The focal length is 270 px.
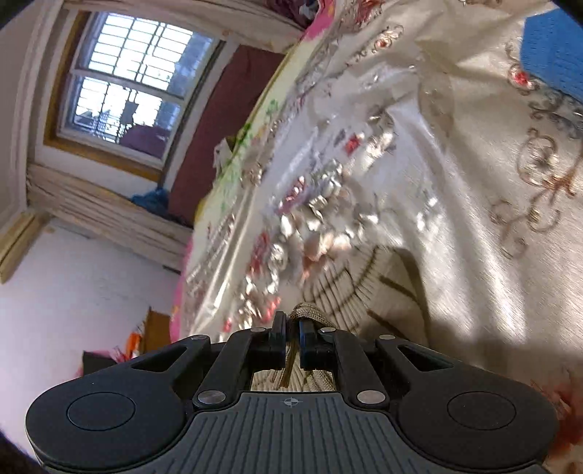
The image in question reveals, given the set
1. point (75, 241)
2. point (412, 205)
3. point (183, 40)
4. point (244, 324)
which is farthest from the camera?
point (75, 241)

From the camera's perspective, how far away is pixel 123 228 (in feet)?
7.130

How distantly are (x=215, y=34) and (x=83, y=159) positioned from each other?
162.9 cm

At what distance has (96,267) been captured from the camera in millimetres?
2041

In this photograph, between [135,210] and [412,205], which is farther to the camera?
[135,210]

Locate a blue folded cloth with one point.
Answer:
(554, 51)

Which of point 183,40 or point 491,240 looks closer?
point 491,240

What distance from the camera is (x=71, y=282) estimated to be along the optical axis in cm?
179.5

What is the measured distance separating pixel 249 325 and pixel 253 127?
2.686 feet

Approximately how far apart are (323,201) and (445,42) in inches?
10.47

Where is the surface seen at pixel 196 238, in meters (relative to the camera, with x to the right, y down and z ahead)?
(-0.481, -0.070, 1.306)

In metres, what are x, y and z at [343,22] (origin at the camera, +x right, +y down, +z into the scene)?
(0.127, -0.574, 0.491)

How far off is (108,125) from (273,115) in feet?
7.455

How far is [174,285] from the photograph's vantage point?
2.441 metres

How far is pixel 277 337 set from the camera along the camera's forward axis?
0.097 metres

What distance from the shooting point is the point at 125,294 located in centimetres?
206.5

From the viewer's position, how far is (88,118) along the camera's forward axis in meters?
1.900

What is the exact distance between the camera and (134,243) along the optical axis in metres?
2.250
